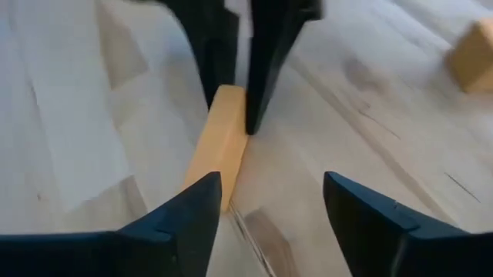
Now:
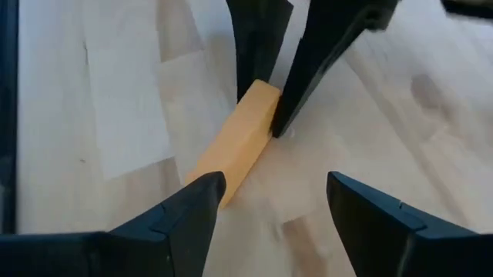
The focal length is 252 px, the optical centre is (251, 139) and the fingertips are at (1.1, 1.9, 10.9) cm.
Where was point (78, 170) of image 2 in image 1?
[35, 206]
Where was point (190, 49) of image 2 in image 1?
[140, 71]
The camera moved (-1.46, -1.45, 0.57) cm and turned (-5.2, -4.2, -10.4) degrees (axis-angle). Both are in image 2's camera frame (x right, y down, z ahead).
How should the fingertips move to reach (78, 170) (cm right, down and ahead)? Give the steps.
In image 1: (35, 206)
Lens distortion: small
With the camera's turn undone = (35, 206) rotated by (5.2, 4.2, 10.4) degrees = (62, 144)
Shift in y = 144 - 170 = -26 px
Pixels from centre = 144 - 139 = 5 px
Depth = (focal length * move down - pixels from centre * move ahead) / shift = (252 * (-1.45) - 5 * 0.57) / (-26) = (-365.4 - 2.85) / (-26) = -368.25 / (-26) = 14.2 cm
Right of the camera: about -9.9 cm
Down from the camera: about 1.8 cm
From the fingertips = (right, down, depth) - fingertips = (-9.9, 1.8, 14.2) - (1.1, 1.9, 10.9) = (-11.0, -0.1, 3.3) cm
Would the fingertips close on that exact spot? no
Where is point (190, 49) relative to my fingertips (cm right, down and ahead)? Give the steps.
In image 1: (140, 71)
Lens distortion: small
With the camera's turn undone = (140, 71) rotated by (5.2, 4.2, 10.4) degrees = (174, 31)
Shift in y = 31 - 49 = -18 px
Pixels from centre = 31 - 139 = -108 px
Depth = (focal length * move down - pixels from centre * move ahead) / shift = (252 * (-1.45) - (-108) * 0.57) / (-18) = (-365.4 - (-61.56)) / (-18) = -303.84 / (-18) = 16.9 cm
Right of the camera = (x - centre x) * depth / focal length = (190 - 251) * 16.9 / 252 = -4.1 cm
Down from the camera = (y - centre y) * depth / focal length = (49 - 139) * 16.9 / 252 = -6.0 cm
From the fingertips = (right, down, depth) - fingertips = (-4.1, -6.0, 16.9) - (1.1, 1.9, 10.9) = (-5.2, -7.9, 6.0) cm
Would the fingertips close on that exact spot? no
